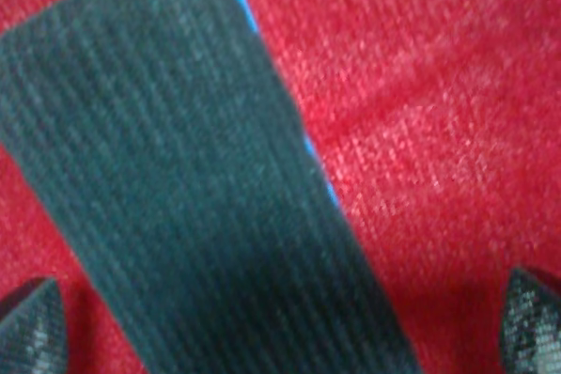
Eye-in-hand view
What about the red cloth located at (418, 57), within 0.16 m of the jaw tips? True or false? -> true
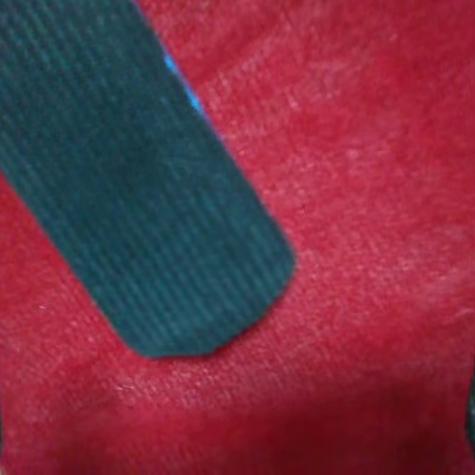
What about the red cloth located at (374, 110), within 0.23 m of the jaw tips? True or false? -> true
